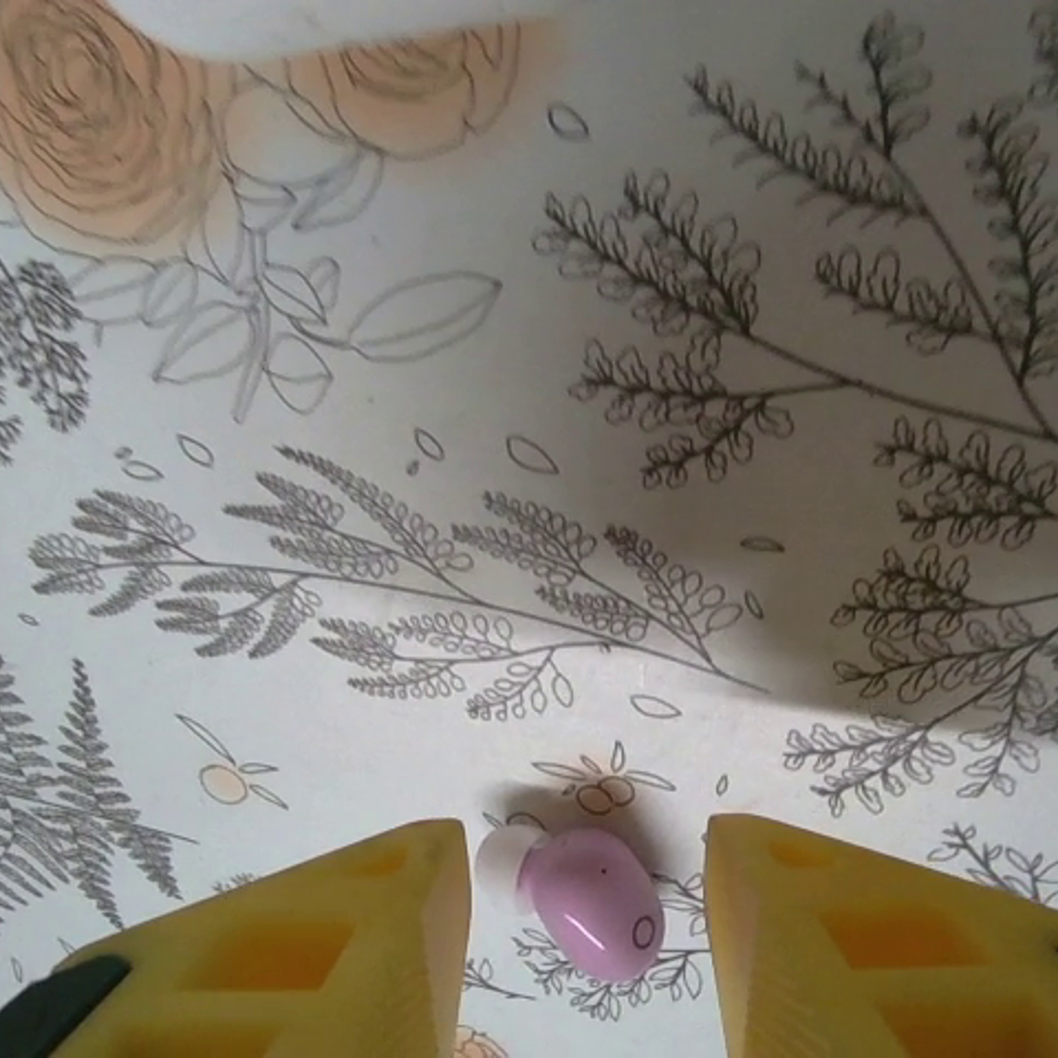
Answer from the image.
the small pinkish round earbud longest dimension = 0.03 m
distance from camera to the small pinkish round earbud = 0.11 m
